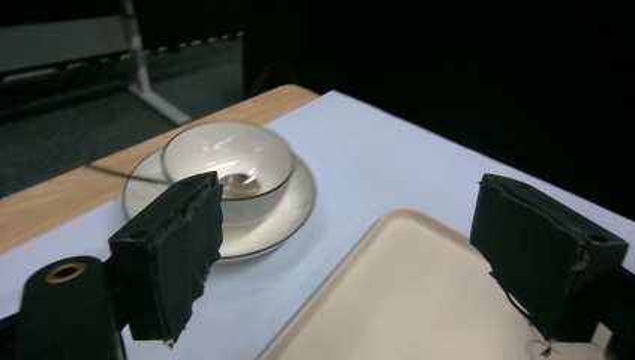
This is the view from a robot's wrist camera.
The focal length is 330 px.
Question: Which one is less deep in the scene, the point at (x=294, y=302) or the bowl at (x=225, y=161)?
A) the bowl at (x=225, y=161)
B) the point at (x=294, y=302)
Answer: B) the point at (x=294, y=302)

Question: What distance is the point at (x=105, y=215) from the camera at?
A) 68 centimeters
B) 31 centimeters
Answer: B) 31 centimeters

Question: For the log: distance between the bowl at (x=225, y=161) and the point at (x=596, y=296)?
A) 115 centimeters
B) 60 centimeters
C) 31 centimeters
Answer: C) 31 centimeters

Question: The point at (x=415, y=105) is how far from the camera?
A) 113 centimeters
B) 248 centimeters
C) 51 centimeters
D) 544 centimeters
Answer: A) 113 centimeters

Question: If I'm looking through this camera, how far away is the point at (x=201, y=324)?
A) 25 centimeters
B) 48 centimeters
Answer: A) 25 centimeters

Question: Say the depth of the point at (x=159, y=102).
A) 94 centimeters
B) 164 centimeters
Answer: B) 164 centimeters

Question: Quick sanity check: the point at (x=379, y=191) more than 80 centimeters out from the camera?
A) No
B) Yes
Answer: A) No

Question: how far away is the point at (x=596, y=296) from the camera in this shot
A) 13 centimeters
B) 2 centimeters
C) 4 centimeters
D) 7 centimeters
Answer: D) 7 centimeters

